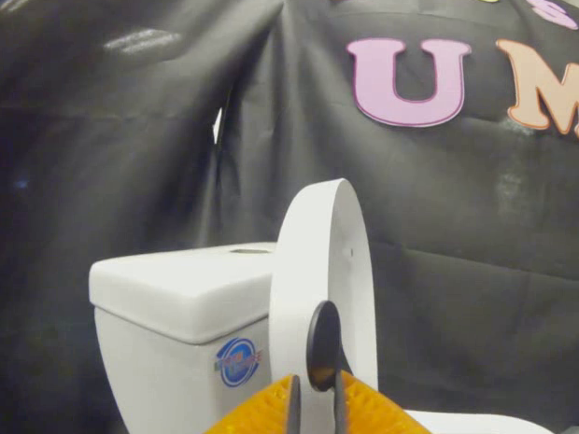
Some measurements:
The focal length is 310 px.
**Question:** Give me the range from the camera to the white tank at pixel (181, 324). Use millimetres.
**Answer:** 156

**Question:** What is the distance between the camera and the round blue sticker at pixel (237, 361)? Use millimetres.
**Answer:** 182

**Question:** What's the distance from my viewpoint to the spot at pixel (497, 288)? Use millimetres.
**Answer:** 563

